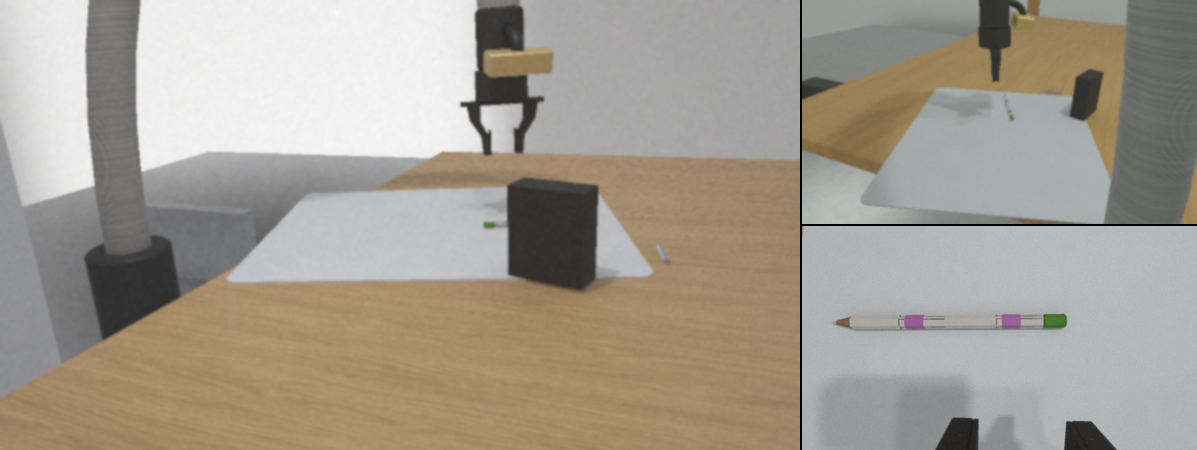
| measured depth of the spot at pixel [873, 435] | 18.2 cm |
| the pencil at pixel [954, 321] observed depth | 16.7 cm |
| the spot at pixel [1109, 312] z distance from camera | 17.4 cm |
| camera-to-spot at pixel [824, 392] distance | 17.9 cm |
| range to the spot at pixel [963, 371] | 17.8 cm |
